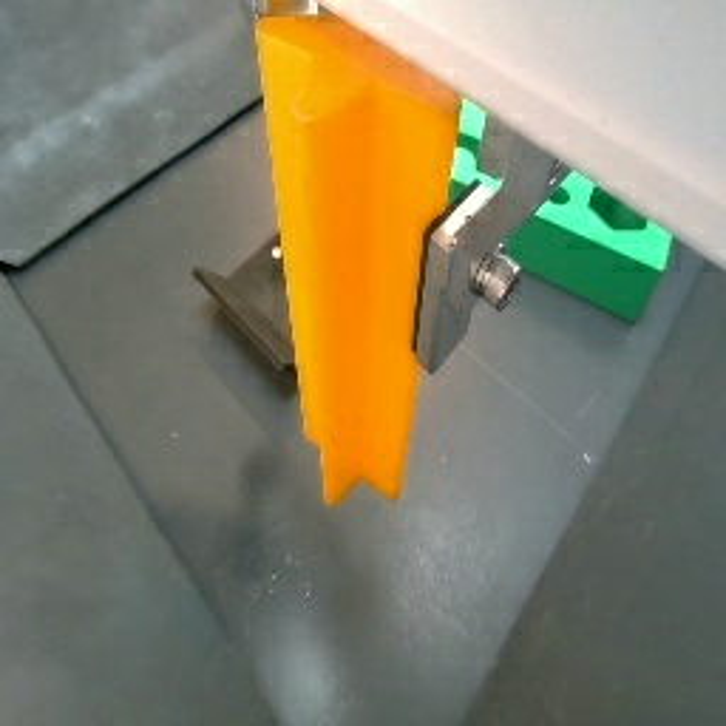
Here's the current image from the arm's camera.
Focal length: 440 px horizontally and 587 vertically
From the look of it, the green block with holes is 0.37 metres from the camera.
